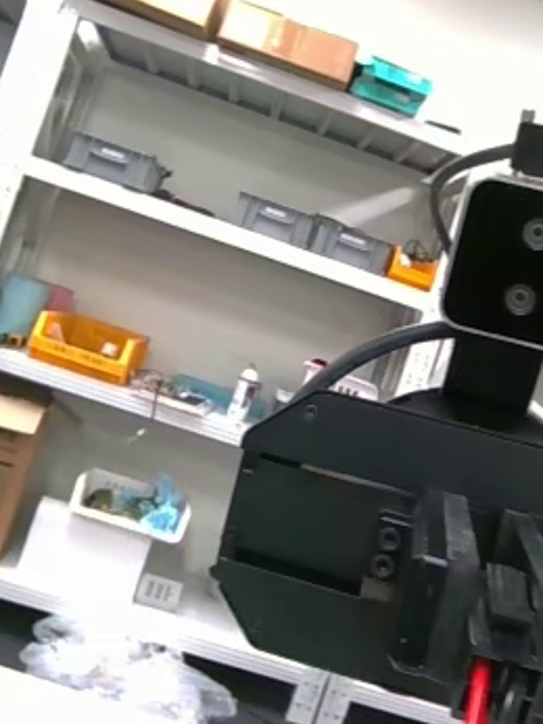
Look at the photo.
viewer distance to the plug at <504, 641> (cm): 13
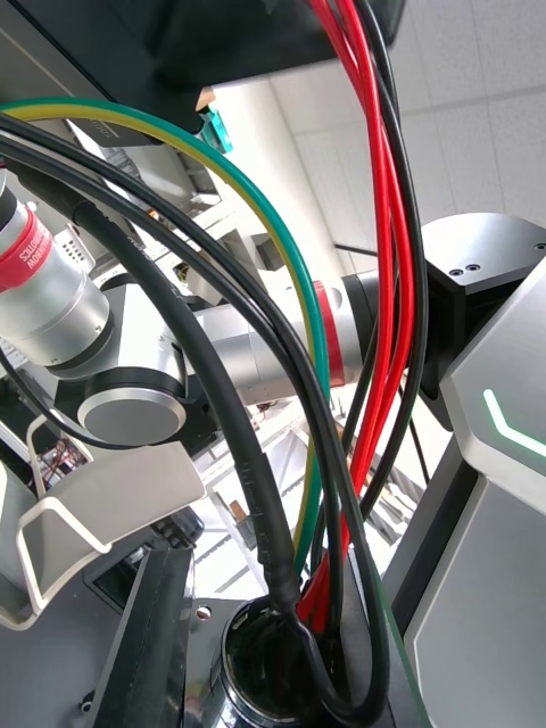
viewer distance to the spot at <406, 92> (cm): 202
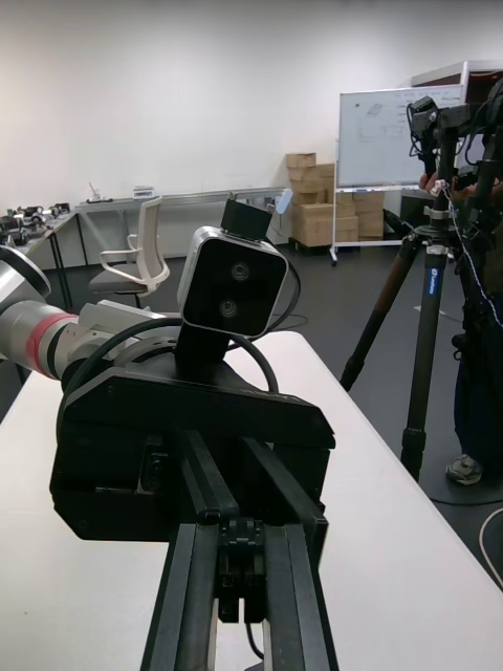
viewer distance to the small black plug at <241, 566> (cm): 9
